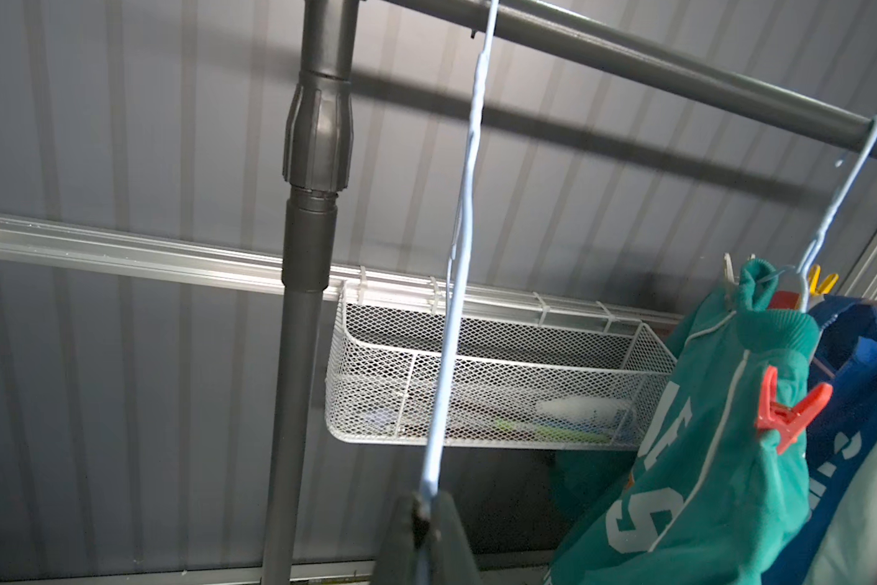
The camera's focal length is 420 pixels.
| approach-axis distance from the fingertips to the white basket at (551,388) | 32 cm |
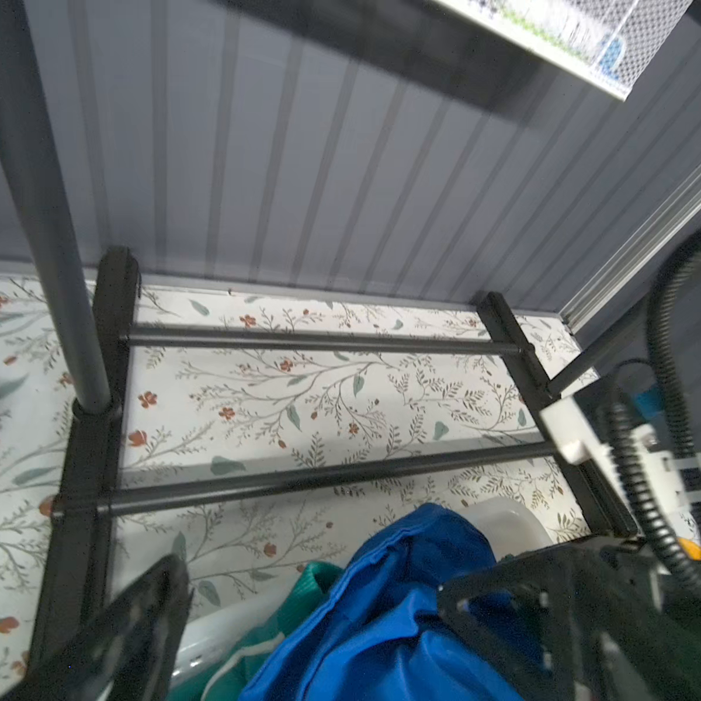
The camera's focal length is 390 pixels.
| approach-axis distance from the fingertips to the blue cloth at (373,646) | 6 cm |
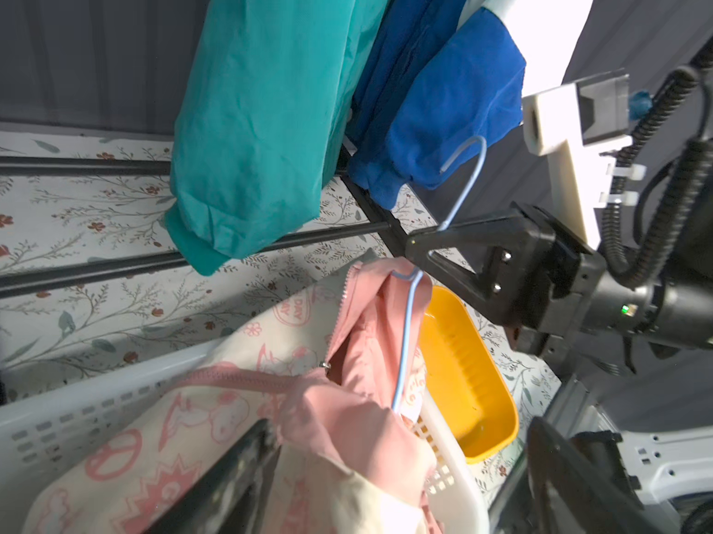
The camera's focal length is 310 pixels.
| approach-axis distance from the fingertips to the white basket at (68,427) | 8 cm |
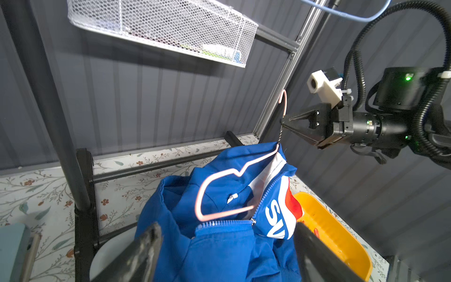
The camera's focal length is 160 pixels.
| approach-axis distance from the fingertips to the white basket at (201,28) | 39 cm |
